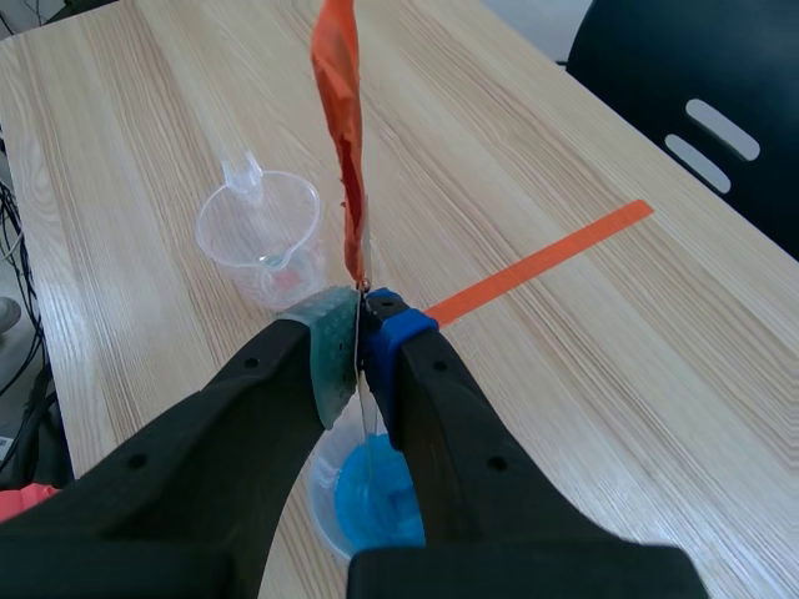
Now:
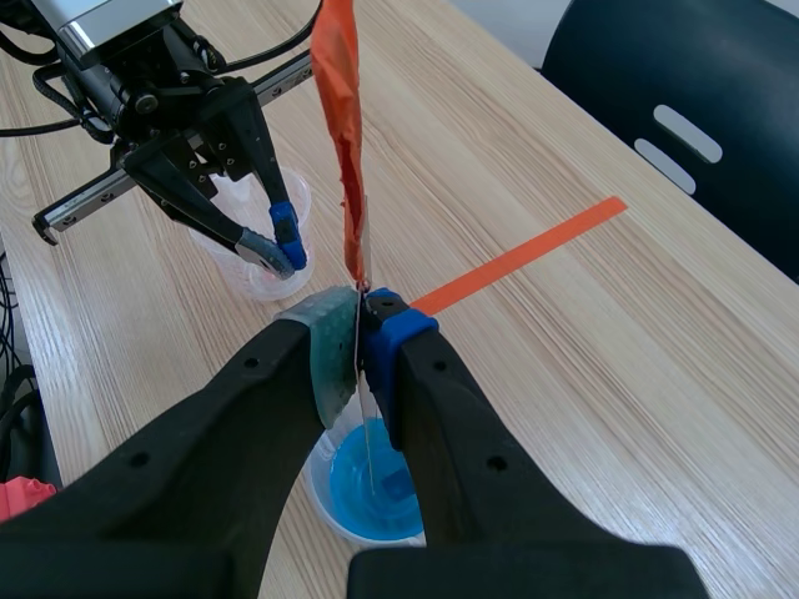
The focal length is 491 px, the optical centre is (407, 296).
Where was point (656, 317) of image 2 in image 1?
[681, 329]
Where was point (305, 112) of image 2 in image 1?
[320, 114]
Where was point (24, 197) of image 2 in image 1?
[46, 203]
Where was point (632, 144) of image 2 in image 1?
[661, 141]
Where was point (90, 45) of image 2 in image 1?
moved
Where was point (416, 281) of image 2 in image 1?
[428, 288]
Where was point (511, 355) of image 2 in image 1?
[525, 367]
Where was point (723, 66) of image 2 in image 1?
[762, 57]
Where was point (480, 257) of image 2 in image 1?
[495, 264]
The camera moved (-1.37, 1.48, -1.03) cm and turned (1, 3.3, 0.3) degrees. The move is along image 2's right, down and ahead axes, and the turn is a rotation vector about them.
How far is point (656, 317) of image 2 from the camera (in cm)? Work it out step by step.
In image 1: (681, 329)
Lens distortion: small
Corrected for the turn = (681, 329) rotated by (-1, -3.3, -0.3) degrees = (646, 335)
Shift in y = 335 - 317 = 18 px
Pixels from centre = 335 - 296 = 39 px
Depth = (focal length * move down - pixels from centre * move ahead) / shift = (491 * 1.48 - 39 * (-1.03)) / 18 = (726.68 - (-40.17)) / 18 = 766.85 / 18 = 42.6 cm
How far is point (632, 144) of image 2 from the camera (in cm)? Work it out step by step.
In image 1: (661, 141)
Lens distortion: small
Corrected for the turn = (661, 141) rotated by (-1, -3.3, -0.3) degrees = (624, 153)
Shift in y = 153 - 144 = 9 px, too small to triangulate
Depth: about 67.9 cm
